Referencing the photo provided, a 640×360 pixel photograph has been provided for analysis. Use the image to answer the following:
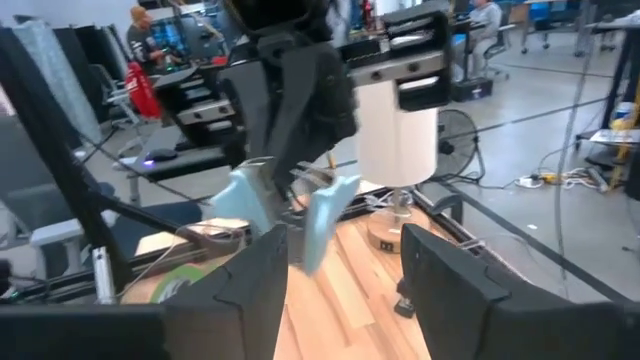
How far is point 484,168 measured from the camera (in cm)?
271.8

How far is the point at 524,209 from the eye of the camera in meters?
2.176

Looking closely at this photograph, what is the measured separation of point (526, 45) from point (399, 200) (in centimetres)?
661.8

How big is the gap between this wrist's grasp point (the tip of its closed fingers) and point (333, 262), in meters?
0.613

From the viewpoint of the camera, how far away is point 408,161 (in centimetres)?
59.1

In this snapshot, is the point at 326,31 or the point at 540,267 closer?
the point at 326,31

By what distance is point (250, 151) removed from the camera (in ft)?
0.529

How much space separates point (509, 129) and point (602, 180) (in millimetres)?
1241

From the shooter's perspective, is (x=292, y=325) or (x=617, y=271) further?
(x=617, y=271)

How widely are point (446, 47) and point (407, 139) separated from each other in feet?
1.346

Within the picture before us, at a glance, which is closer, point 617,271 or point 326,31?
point 326,31

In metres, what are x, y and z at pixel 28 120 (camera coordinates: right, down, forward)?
(-0.497, -0.106, 0.553)

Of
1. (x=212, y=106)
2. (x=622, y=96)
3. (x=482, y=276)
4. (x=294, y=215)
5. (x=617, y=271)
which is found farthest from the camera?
(x=622, y=96)

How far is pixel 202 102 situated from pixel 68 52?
6.118m

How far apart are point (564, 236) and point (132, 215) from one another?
222.5cm

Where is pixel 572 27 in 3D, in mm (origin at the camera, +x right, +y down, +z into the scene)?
(4240, -2570, 5334)

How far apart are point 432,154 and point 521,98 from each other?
450.3cm

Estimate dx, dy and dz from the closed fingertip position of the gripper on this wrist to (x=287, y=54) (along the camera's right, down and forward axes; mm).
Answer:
(-27, -88, 67)

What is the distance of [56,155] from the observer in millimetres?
584

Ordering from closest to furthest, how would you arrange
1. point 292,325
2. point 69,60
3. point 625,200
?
point 292,325, point 625,200, point 69,60

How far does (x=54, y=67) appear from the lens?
4420 mm

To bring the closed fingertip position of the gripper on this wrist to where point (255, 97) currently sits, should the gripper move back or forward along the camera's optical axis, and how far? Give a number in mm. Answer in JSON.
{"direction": "forward", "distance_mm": 70}

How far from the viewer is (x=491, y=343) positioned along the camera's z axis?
6.0 cm

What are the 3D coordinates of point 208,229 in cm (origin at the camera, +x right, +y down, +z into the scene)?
(-27.7, 12.1, 82.4)

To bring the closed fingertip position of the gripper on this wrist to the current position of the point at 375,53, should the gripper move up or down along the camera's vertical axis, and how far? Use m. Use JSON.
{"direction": "up", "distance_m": 0.092}

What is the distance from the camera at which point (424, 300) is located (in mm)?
88

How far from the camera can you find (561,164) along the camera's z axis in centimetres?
251.0
